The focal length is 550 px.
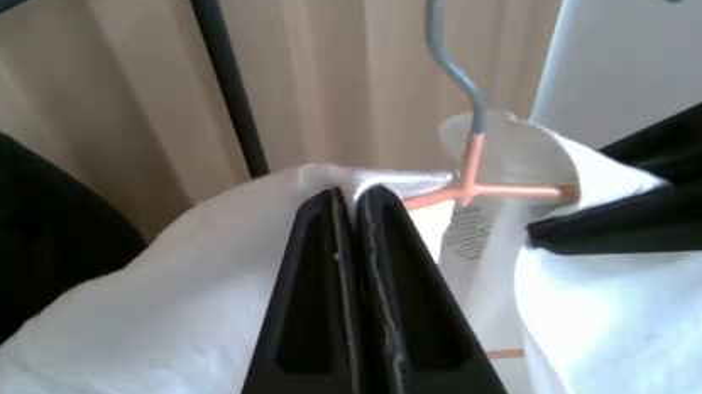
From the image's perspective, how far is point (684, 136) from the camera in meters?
0.228

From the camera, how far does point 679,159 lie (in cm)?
22.4

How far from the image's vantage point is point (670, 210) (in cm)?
20.0

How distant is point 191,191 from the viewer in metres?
0.843

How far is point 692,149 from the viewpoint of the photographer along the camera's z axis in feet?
0.732

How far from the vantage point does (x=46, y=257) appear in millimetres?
501
